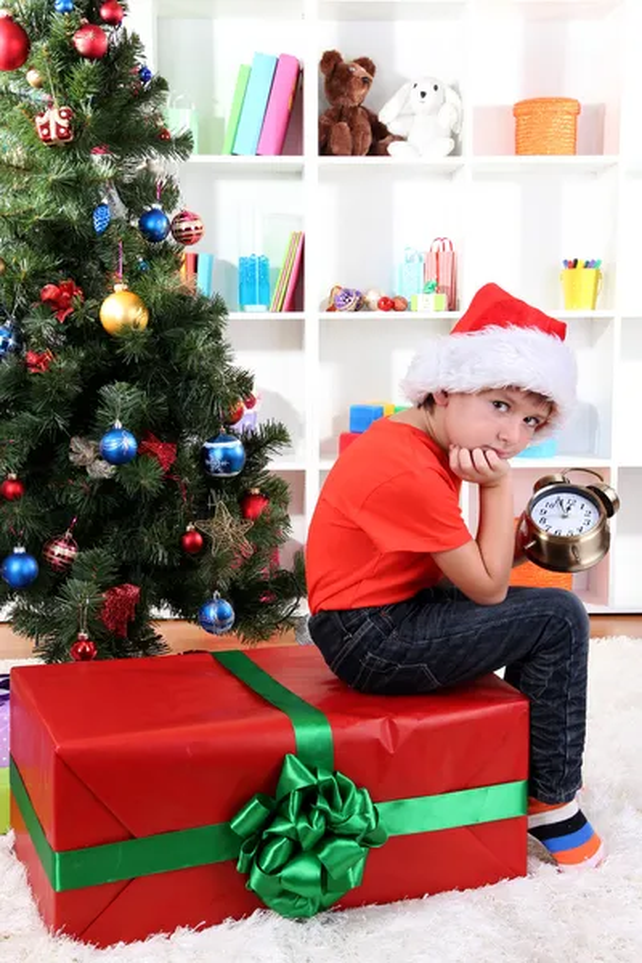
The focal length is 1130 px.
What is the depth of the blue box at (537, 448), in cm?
344.9
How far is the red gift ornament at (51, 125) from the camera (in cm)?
199.9
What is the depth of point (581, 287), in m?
3.424
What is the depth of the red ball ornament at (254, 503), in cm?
223.1
